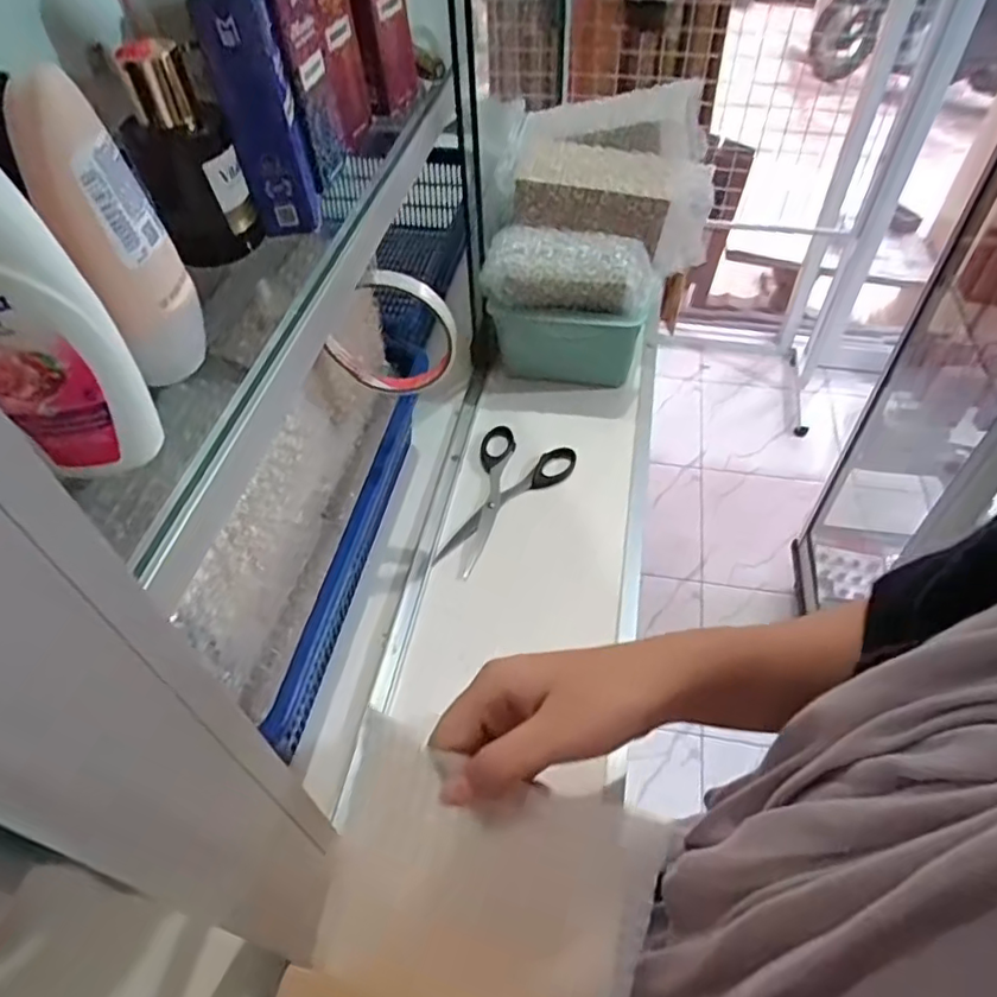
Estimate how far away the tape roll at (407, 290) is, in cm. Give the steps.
Edge pixels: (357, 287), (456, 344)
Real span across the view ~ 7.1 cm
Apparent span = sqrt((456 - 357)**2 + (344 - 287)**2) = 114 px
Focal length ~ 690 px
Depth = focal length * real span / apparent span = 690 * 7.1 / 114 = 43.0 cm
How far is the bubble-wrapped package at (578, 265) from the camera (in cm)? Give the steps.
Edge pixels: (483, 263), (653, 277)
Real span across the view ~ 14.3 cm
Apparent span = sqrt((653 - 483)**2 + (277 - 263)**2) = 171 px
Depth = focal length * real span / apparent span = 690 * 14.3 / 171 = 57.7 cm
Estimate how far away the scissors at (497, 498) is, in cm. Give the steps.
Edge pixels: (515, 443), (461, 577)
Real span across the view ~ 11.9 cm
Apparent span = sqrt((515 - 461)**2 + (577 - 443)**2) = 144 px
Depth = focal length * real span / apparent span = 690 * 11.9 / 144 = 57.0 cm
